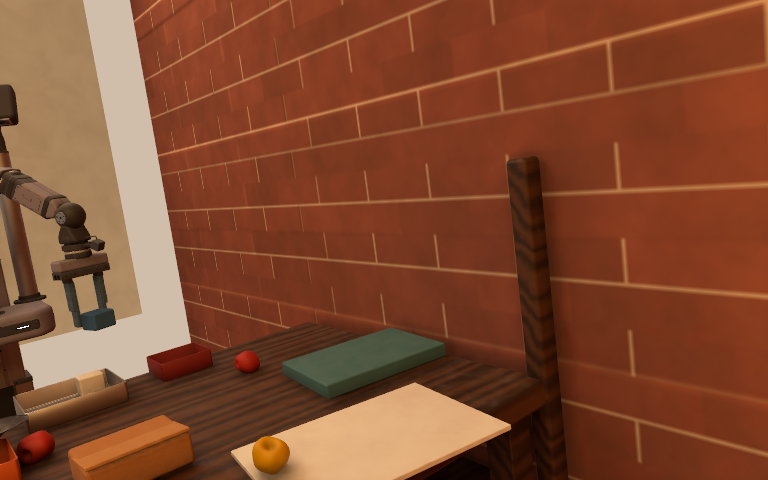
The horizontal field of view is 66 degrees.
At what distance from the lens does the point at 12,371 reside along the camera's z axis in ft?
5.954

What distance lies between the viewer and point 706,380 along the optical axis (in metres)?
1.037

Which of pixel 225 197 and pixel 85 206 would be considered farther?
pixel 85 206

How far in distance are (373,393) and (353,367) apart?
0.331 ft

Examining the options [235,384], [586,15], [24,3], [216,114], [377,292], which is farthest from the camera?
[24,3]

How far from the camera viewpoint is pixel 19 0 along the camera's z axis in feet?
18.096

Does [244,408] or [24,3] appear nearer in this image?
[244,408]

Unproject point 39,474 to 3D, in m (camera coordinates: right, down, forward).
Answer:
(-0.653, 0.444, 1.119)

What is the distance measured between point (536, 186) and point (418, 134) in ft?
1.233

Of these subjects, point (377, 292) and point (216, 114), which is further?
point (216, 114)

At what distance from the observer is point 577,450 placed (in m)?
1.278

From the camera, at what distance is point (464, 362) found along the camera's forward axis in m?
1.416

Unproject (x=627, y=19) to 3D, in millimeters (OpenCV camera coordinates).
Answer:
(423, -383, 1025)

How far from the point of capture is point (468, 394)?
4.031 ft

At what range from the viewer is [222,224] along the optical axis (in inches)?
96.28

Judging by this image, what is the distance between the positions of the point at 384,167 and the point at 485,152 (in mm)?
355

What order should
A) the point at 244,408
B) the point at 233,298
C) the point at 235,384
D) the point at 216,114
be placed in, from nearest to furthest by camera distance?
the point at 244,408, the point at 235,384, the point at 216,114, the point at 233,298

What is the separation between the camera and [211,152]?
2398 millimetres

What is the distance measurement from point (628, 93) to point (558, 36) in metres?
0.183

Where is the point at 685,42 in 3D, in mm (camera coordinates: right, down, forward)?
(491, -321, 961)

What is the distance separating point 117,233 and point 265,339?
491.3 centimetres

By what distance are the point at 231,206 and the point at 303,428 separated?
1379mm

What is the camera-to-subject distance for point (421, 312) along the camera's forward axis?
5.206 ft
